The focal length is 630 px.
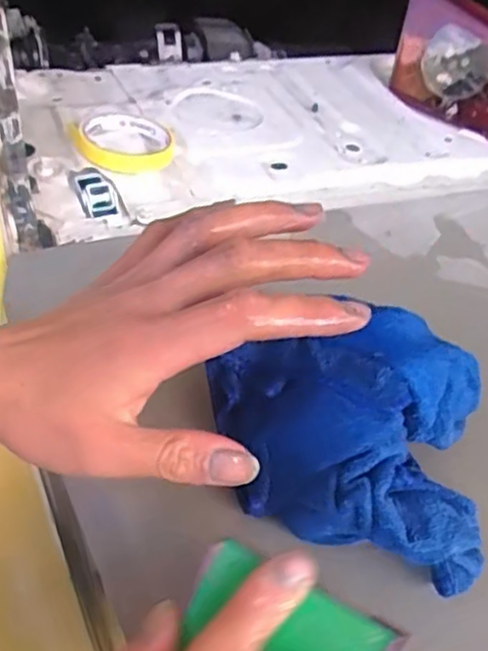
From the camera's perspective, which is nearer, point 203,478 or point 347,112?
point 203,478

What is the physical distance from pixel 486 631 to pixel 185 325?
0.177 m

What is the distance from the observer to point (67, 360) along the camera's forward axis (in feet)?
0.820

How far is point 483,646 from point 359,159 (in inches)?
21.01

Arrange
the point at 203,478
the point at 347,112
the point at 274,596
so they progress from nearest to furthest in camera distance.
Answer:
the point at 274,596, the point at 203,478, the point at 347,112

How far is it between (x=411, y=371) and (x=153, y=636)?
148 millimetres

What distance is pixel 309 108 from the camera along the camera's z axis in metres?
0.758

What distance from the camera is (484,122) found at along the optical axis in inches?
31.22

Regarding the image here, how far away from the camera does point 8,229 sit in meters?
0.502

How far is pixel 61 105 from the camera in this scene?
67.5 cm

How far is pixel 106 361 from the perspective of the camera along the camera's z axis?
0.814ft

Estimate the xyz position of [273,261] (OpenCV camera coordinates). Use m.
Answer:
(0.011, -0.024, 0.263)

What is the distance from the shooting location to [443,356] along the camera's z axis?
0.895 ft

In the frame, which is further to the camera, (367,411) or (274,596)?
(367,411)

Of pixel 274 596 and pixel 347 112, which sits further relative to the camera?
pixel 347 112

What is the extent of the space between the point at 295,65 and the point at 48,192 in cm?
43.2

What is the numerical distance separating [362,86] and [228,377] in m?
0.601

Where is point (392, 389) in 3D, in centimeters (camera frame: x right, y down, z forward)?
(6.0, 2.8, 26.6)

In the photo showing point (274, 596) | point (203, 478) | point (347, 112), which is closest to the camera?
point (274, 596)

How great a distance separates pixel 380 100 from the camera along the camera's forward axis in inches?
31.19

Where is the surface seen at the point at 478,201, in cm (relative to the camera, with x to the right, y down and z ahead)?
(18.0, -9.1, 53.7)

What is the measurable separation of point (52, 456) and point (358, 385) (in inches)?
5.18

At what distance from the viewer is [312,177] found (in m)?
0.653
